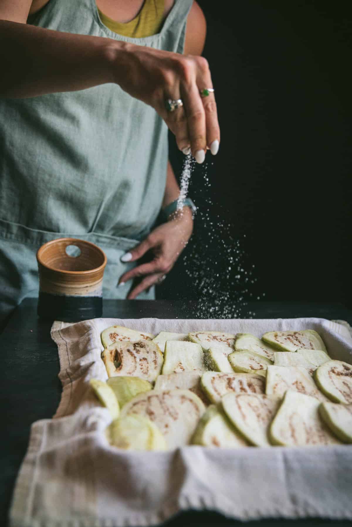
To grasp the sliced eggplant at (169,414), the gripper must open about 7.1 cm.
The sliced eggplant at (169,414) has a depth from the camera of 66.5 cm.
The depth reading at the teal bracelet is 122.6 cm.
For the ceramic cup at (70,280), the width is 8.4 cm.
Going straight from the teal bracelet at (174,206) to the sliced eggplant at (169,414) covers 61.5 cm.
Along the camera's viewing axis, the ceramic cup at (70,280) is 88.4 cm out.
